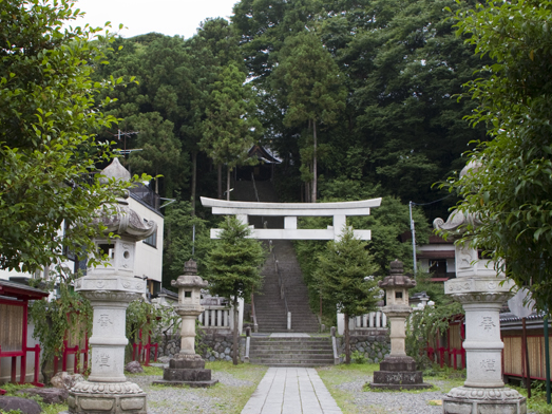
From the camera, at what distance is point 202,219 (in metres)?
32.7

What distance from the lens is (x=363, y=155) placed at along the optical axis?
3503cm

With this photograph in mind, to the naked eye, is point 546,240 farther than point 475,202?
No

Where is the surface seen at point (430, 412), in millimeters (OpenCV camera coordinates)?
(2390, 3195, 9114)

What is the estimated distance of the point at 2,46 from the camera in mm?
4223

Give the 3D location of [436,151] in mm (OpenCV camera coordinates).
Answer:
(9128, -3151, 33948)

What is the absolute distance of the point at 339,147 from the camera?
117ft

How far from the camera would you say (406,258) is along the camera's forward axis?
94.5 feet

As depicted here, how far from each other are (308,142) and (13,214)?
3188cm

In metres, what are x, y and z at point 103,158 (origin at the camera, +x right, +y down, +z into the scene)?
(-1.39, -0.39, 4.61)

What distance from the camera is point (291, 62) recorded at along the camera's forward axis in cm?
3494

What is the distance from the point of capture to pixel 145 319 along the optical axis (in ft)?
49.8

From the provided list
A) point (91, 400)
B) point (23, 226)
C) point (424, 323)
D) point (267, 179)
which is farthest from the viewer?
point (267, 179)

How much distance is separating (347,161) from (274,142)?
6.99m

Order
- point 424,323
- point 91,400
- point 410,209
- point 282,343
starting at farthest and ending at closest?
point 410,209, point 282,343, point 424,323, point 91,400

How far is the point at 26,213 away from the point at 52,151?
1.47 feet

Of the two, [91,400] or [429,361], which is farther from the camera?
[429,361]

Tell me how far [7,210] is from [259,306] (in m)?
24.3

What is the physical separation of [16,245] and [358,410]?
23.1ft

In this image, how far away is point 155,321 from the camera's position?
55.2ft

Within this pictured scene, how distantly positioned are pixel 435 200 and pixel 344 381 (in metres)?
21.6

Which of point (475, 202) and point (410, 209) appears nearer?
point (475, 202)

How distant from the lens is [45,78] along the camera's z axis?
13.8ft
